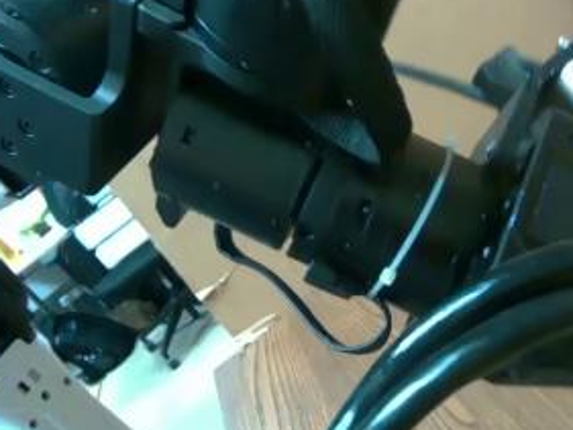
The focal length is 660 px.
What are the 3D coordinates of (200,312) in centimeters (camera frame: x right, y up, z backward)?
(-44.2, -51.6, -347.6)

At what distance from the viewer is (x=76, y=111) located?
19.9 cm

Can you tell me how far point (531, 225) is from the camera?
180mm

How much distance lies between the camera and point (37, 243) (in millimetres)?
3193

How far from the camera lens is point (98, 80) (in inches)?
8.42

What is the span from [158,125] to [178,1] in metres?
0.049

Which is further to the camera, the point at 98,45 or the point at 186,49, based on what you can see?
the point at 98,45

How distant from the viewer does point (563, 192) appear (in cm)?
18.3

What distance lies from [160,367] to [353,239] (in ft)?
10.756

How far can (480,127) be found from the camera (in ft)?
3.527

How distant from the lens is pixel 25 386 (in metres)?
0.415

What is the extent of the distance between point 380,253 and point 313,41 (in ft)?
0.221

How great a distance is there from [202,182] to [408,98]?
885mm

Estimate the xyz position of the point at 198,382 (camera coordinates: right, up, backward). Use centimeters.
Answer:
(-38.4, -74.4, -292.6)

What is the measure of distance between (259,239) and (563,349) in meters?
0.100

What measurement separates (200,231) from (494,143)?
2.626ft

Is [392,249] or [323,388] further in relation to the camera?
[323,388]

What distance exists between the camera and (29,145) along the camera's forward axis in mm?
220

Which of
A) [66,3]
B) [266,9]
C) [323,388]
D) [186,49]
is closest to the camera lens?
[266,9]

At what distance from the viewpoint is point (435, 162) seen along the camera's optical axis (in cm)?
20.3

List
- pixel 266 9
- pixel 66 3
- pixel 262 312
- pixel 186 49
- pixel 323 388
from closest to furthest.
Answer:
pixel 266 9
pixel 186 49
pixel 66 3
pixel 323 388
pixel 262 312

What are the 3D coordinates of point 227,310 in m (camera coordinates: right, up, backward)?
(-0.091, -0.151, -1.038)
